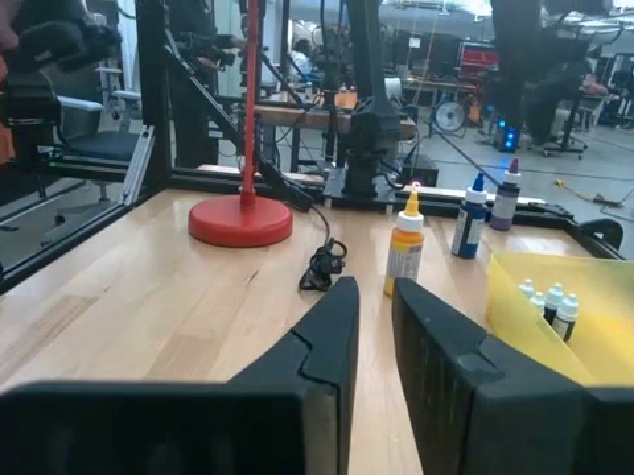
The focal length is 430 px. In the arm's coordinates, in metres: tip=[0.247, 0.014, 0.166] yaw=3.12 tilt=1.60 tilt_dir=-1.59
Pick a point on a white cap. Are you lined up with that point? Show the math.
White cap: at (568, 310)
Spot straight below the gripper: below the image
Gap right in the image ~ 0.228 m
Gap up in the image ~ 0.276 m
Image right, in the arm's axes = (cos(yaw), sin(yaw)) = (cos(3.12), sin(3.12)) = (-1.000, 0.022)
Image up, in the arm's axes = (-sin(yaw), cos(yaw)) = (-0.022, -1.000)
Move = gap right * image right + gap up * image up = 0.228 * (-1.000, 0.022) + 0.276 * (-0.022, -1.000) = (-0.234, -0.271) m
Target = tip + move = (0.247, 0.014) + (-0.234, -0.271) = (0.013, -0.257) m
Distance to move = sqrt((-0.234)**2 + (-0.271)**2) = 0.358 m
Lined up (within 0.02 m)? 0.358 >= 0.02, so no
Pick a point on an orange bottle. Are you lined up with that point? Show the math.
Orange bottle: at (407, 235)
Spot straight below the gripper: below the image
Gap right in the image ~ 0.070 m
Gap up in the image ~ 0.331 m
Image right, in the arm's axes = (cos(yaw), sin(yaw)) = (cos(3.12), sin(3.12)) = (-1.000, 0.022)
Image up, in the arm's axes = (-sin(yaw), cos(yaw)) = (-0.022, -1.000)
Move = gap right * image right + gap up * image up = 0.070 * (-1.000, 0.022) + 0.331 * (-0.022, -1.000) = (-0.077, -0.329) m
Target = tip + move = (0.247, 0.014) + (-0.077, -0.329) = (0.170, -0.315) m
Distance to move = sqrt((-0.077)**2 + (-0.329)**2) = 0.338 m
Lined up (within 0.02 m)? 0.338 >= 0.02, so no
